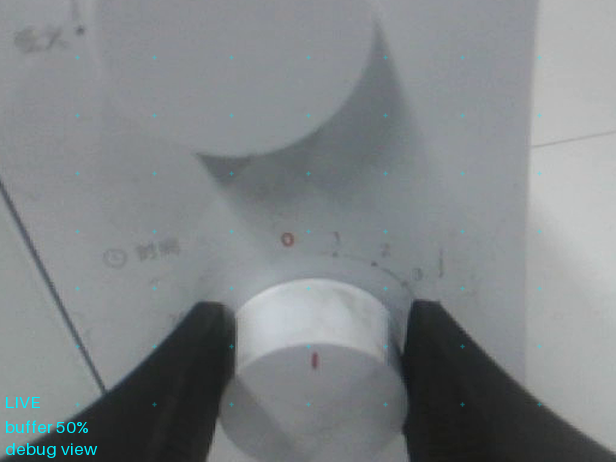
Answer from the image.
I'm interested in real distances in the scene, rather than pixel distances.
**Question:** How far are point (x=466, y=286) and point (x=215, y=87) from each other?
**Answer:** 3 inches

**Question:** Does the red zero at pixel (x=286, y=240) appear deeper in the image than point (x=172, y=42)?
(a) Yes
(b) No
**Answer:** a

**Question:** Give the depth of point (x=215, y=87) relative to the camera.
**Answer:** 3 inches

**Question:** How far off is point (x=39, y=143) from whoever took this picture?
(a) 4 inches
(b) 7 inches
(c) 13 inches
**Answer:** a

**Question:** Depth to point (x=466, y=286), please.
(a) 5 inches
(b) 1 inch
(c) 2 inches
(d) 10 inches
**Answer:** a

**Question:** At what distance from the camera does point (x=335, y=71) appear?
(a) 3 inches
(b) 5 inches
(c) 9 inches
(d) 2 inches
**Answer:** a

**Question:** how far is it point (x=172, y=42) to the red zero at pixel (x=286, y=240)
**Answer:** 2 inches

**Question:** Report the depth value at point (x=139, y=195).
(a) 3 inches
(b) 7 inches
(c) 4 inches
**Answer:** c

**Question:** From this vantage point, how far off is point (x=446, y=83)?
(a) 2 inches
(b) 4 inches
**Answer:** b

